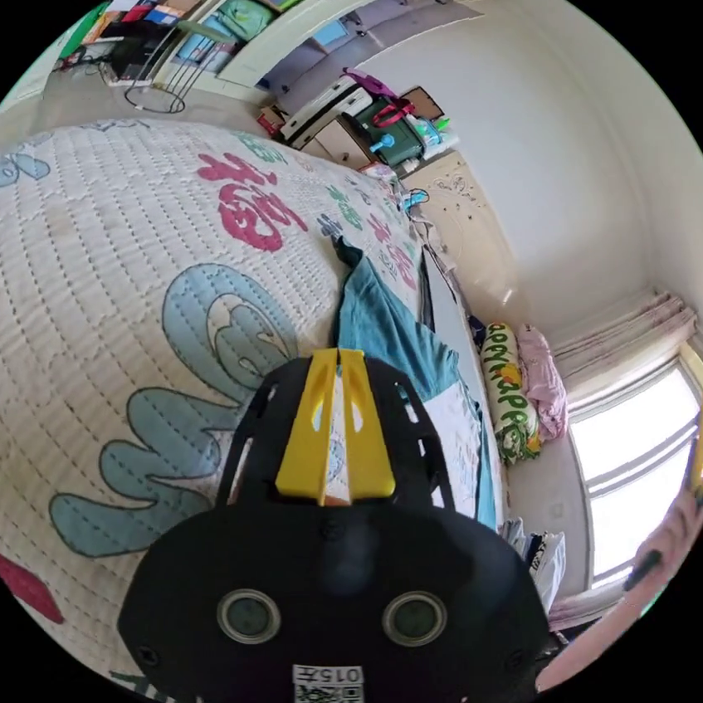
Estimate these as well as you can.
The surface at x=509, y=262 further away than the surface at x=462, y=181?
yes
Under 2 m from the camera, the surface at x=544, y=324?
no
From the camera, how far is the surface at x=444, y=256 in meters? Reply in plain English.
Maybe 2.34 m.
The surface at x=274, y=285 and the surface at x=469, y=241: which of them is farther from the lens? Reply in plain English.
That would be the surface at x=469, y=241.
